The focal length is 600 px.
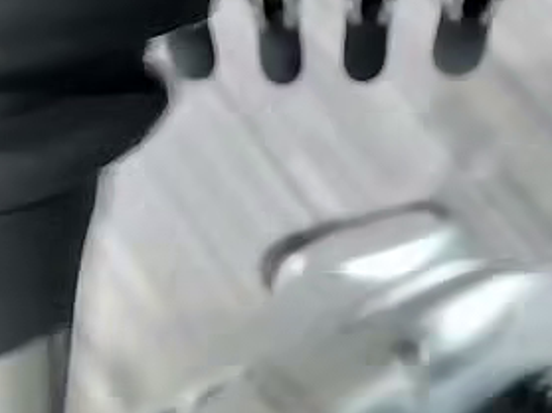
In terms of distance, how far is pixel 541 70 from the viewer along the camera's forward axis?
535 millimetres

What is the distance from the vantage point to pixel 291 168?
589mm

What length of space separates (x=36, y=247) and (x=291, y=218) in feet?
1.695

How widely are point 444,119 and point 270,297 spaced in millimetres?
240

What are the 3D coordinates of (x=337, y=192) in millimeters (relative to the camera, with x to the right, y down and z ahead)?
(59, -14, 580)

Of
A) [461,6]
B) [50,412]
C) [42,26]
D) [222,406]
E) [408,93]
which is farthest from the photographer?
[408,93]

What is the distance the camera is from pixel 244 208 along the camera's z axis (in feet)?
1.975

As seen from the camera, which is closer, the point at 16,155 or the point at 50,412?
the point at 16,155

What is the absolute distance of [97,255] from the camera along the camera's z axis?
2.109 feet

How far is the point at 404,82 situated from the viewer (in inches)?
22.05

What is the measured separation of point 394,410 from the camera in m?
0.228

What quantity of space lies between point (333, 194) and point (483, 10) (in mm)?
412

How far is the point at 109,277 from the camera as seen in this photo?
0.640 meters

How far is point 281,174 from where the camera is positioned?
0.591 metres

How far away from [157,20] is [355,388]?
0.197 meters

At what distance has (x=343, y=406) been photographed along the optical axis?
232 millimetres

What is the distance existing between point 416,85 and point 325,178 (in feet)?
0.409

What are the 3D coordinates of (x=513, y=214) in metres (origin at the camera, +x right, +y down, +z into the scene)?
(0.216, 0.007, 0.546)

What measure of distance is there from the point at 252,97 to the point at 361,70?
382mm

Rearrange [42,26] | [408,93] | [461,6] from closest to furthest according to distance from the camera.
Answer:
1. [42,26]
2. [461,6]
3. [408,93]

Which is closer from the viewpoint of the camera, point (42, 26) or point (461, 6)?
point (42, 26)

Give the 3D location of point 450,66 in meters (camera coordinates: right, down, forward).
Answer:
(0.060, -0.048, 0.200)

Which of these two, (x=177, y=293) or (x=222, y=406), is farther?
(x=177, y=293)
